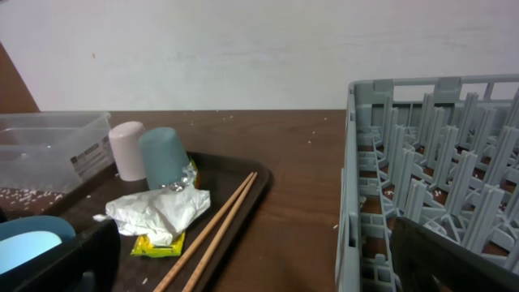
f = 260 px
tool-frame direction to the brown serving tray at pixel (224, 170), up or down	down
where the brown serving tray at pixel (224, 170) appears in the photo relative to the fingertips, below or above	above
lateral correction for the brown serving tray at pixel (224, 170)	left
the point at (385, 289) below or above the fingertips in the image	below
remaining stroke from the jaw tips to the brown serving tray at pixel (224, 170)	12.1 inches
